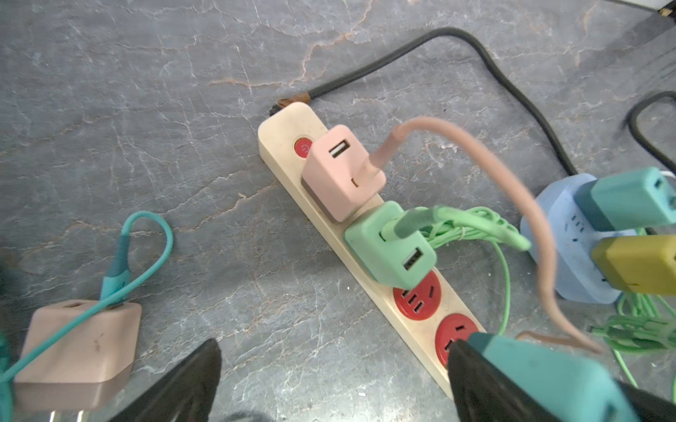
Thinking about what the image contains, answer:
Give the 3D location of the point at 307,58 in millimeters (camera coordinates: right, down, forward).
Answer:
(-26, -134, 218)

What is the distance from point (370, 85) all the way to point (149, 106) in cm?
18.7

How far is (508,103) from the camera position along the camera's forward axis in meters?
0.269

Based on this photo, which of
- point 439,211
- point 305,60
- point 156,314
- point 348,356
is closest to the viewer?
point 439,211

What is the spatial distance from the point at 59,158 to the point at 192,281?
0.386ft

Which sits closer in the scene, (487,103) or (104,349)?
(104,349)

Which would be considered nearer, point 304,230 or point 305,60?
point 304,230

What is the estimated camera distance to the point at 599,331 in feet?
0.720

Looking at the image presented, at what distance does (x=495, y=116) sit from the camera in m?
0.260

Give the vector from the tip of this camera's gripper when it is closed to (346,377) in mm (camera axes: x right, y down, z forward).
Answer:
(9, 64, 80)

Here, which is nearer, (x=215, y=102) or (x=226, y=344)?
(x=226, y=344)

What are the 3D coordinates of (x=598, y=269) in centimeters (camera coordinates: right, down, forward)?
(23.6, 4.7, 21.1)

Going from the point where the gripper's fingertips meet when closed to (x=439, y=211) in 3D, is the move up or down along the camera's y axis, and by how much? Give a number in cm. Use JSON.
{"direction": "up", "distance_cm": 5.1}

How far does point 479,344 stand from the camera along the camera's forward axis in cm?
9.8

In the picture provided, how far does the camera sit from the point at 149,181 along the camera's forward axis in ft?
0.554

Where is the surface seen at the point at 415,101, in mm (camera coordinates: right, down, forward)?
(81, -106, 238)

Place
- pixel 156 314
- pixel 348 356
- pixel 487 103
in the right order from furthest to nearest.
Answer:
pixel 487 103 > pixel 348 356 > pixel 156 314

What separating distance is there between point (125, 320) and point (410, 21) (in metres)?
0.345

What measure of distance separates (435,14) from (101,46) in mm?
317

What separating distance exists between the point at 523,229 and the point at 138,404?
29.3 centimetres

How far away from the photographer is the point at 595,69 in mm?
319

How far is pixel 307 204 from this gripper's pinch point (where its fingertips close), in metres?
0.093

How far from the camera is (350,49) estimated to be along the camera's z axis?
231 mm

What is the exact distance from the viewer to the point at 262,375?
16.3cm

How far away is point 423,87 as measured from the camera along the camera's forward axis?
0.244 meters

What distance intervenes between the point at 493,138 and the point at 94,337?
350 mm

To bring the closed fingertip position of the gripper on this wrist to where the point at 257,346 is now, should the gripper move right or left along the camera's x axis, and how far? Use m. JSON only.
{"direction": "left", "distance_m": 0.055}
